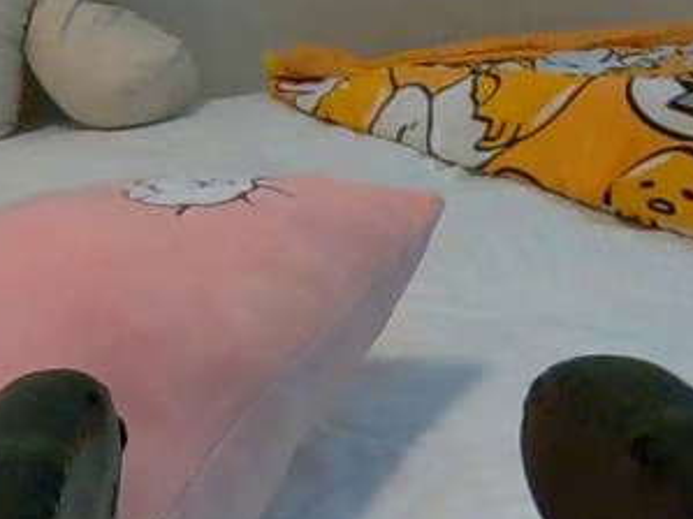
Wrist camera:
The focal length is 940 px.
**Question:** Tell me how far into the scene pixel column 348, row 158 sits, measured from the camera. In cm, please.
**Answer:** 98.5 centimetres

**Question:** the depth at pixel column 587, row 209? In cm, please.
**Answer:** 78.4 centimetres

**Question:** So how far away from us is pixel column 585, row 385 in this picture? In cm, please.
**Answer:** 9.6 centimetres

**Question:** Less than 22 centimetres from the camera: is that where pixel column 355, row 209 is? Yes or no?
**Answer:** no

**Question:** Can you tell how far pixel column 263, row 436 is from the camera? In cm, please.
**Answer:** 34.2 centimetres

